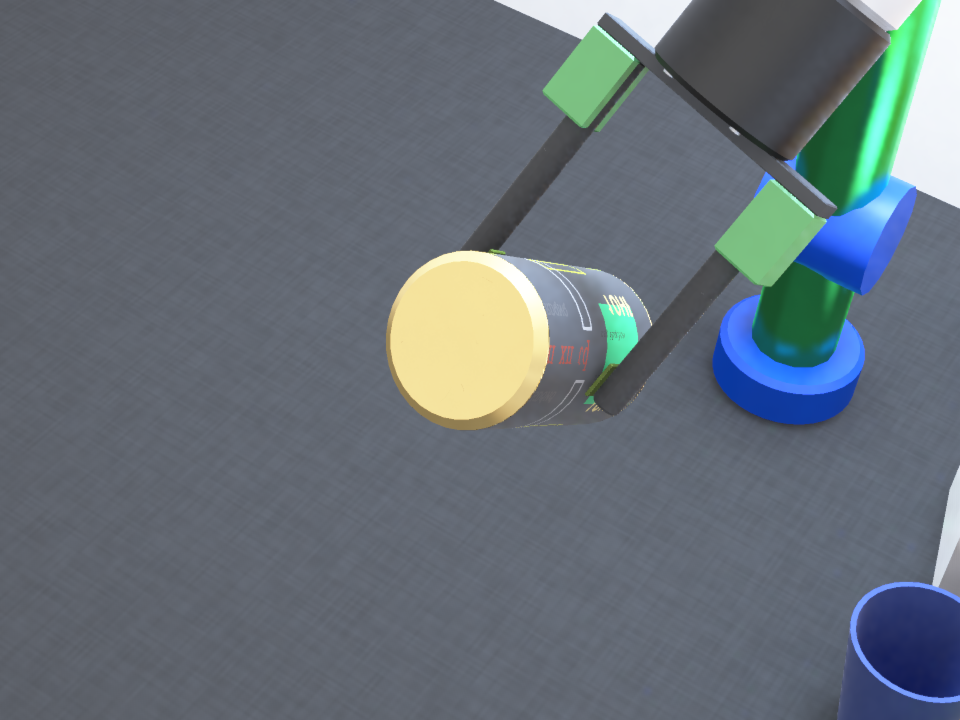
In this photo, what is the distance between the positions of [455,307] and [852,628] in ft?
1.241

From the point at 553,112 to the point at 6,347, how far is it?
0.453 meters

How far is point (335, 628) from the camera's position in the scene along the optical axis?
1.021 m

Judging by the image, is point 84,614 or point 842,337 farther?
point 842,337

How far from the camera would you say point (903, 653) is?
1007 mm

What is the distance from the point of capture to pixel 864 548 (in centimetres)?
110.0

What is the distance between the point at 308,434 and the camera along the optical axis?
1.122 metres

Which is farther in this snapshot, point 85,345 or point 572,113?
point 85,345

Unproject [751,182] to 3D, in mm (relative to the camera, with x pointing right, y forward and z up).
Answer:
(197, 1342, 129)

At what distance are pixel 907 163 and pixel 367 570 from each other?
860mm

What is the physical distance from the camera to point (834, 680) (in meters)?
1.028

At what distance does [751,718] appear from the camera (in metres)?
1.005

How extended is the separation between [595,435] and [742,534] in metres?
0.112

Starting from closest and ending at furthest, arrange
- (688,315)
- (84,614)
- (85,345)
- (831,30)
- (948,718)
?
(831,30) < (688,315) < (948,718) < (84,614) < (85,345)

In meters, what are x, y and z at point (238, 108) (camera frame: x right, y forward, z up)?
(-0.176, 1.345, 0.183)

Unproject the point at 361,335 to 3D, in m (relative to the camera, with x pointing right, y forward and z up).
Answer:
(-0.076, 1.188, 0.016)

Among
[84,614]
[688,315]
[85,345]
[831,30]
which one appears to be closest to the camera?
[831,30]

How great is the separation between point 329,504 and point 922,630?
1.127ft

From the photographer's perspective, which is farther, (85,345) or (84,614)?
(85,345)

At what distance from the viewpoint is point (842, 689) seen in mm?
986

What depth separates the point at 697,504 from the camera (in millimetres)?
1112

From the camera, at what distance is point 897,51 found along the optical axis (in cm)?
97.7

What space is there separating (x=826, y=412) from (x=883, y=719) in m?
0.259
